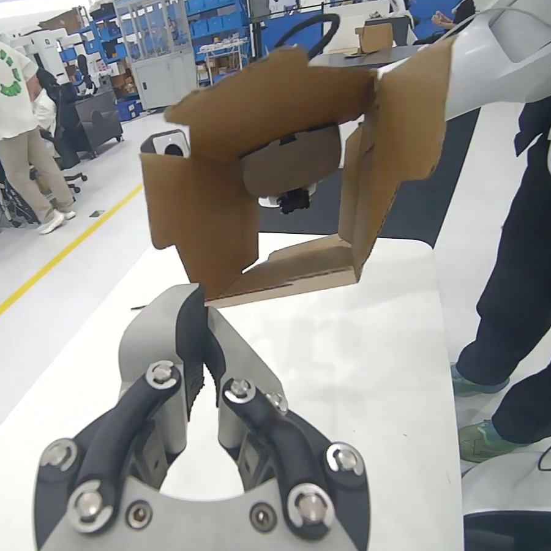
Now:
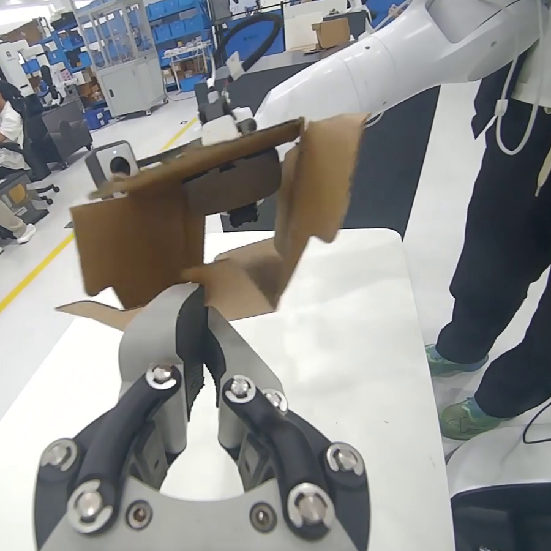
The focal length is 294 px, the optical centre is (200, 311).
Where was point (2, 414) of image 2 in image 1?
[17, 393]
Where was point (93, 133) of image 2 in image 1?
[124, 124]
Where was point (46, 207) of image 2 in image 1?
[74, 195]
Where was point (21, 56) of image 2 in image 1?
[59, 44]
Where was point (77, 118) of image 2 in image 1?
[109, 109]
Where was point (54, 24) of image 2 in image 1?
[93, 14]
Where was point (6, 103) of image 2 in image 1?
[42, 90]
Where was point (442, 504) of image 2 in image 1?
[454, 520]
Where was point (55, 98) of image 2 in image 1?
[89, 88]
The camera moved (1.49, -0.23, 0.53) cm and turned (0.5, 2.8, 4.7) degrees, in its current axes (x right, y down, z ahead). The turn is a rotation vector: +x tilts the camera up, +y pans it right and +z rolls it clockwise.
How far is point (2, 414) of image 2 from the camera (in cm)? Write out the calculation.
Match in image 1: (17, 393)
Lens distortion: too large to triangulate
Depth by eye ≈ 128.0 cm
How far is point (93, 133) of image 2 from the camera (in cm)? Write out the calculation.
Match in image 1: (124, 124)
Lens distortion: small
Corrected for the turn = (124, 124) rotated by (-0.5, -2.8, -4.7) degrees = (94, 132)
Disparity in x = 94 − 93 = 1 px, too small to triangulate
Depth by eye ≈ 504.9 cm
